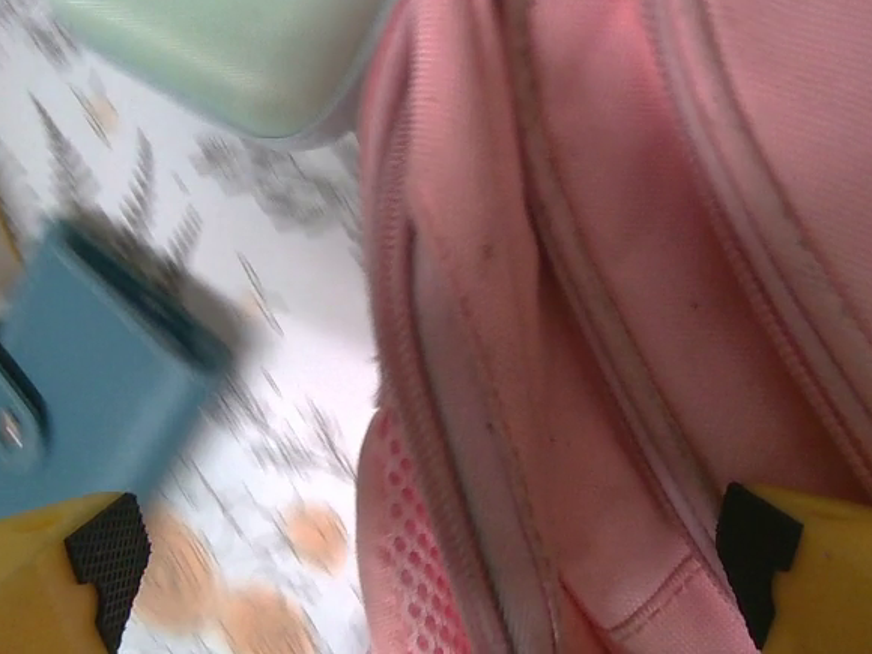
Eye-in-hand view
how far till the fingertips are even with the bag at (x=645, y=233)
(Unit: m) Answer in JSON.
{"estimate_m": 0.019}
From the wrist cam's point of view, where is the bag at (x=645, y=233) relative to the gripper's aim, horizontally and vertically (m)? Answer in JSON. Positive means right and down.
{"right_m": 0.034, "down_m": -0.041}
